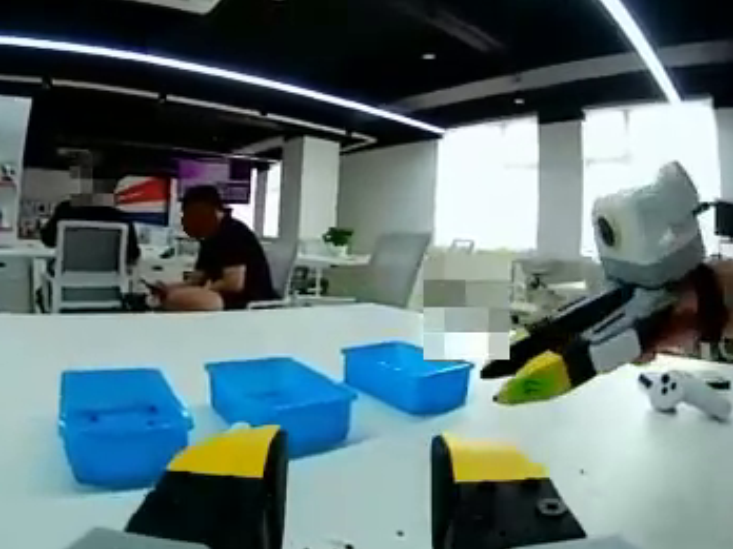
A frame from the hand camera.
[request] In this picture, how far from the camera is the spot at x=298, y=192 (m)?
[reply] approximately 5.254m
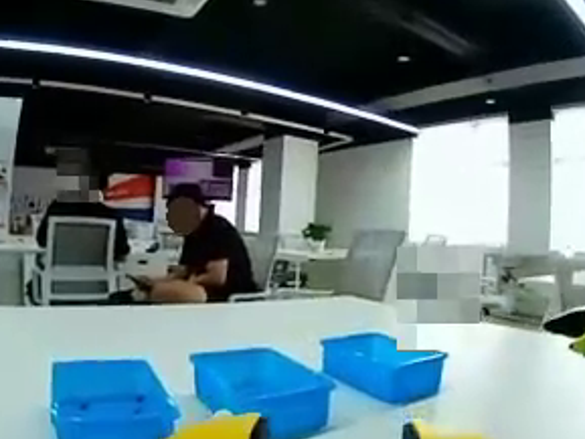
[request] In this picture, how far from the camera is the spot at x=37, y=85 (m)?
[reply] approximately 4.263m
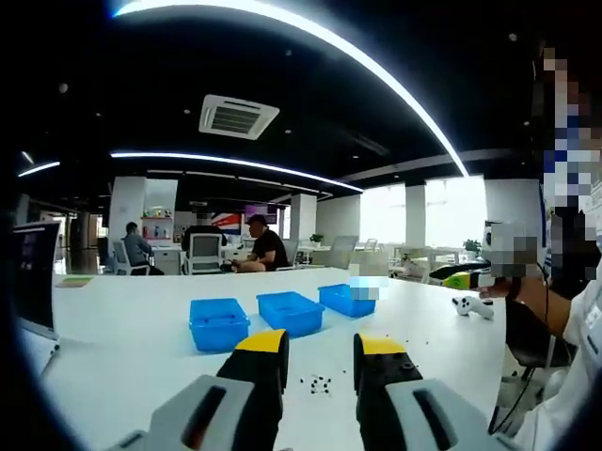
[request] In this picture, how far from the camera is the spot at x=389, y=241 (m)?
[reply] approximately 4.975m
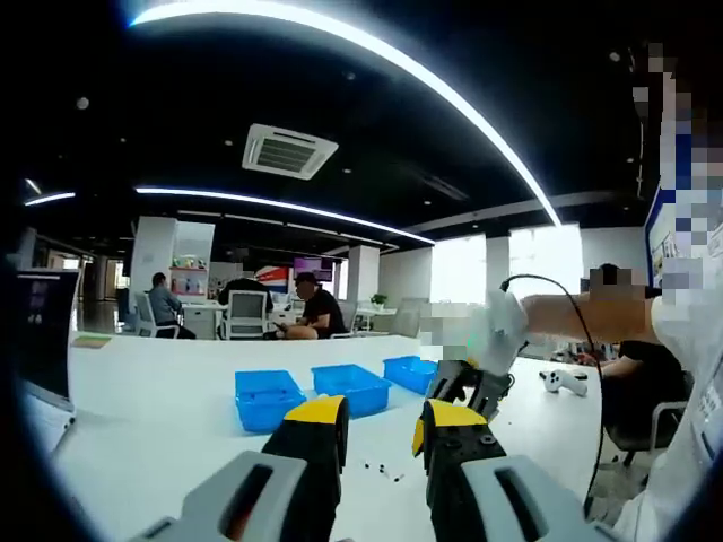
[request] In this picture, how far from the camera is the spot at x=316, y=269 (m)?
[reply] approximately 3.307m
